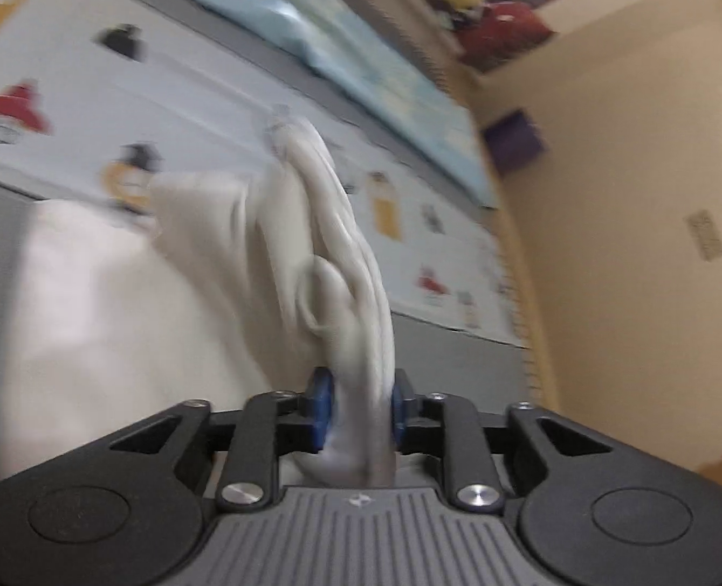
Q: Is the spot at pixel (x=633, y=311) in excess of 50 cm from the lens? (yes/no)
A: Yes
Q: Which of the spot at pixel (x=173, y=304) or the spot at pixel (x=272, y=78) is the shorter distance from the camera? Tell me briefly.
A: the spot at pixel (x=173, y=304)
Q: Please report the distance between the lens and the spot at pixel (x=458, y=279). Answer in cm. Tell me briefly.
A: Somewhere near 78.1 cm.
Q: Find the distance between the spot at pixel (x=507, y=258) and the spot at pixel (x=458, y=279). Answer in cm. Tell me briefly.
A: Close to 33.9 cm.
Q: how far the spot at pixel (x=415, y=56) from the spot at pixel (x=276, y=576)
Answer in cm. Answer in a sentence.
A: The distance is about 145.2 cm.
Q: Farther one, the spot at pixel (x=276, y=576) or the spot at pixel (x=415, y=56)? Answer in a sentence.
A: The more distant is the spot at pixel (x=415, y=56).
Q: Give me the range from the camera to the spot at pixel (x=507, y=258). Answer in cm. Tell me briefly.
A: Somewhere near 104.2 cm.
